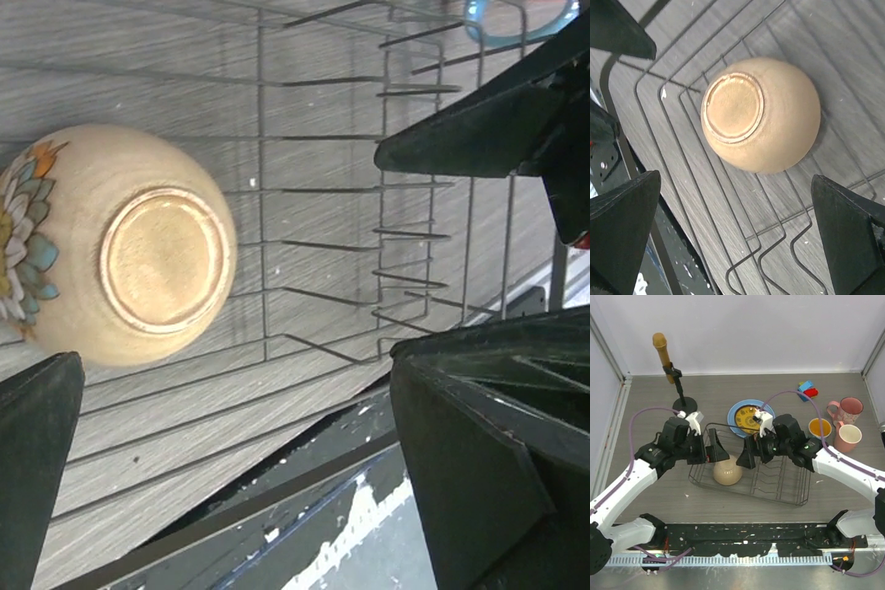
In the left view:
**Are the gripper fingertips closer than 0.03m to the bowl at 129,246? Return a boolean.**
false

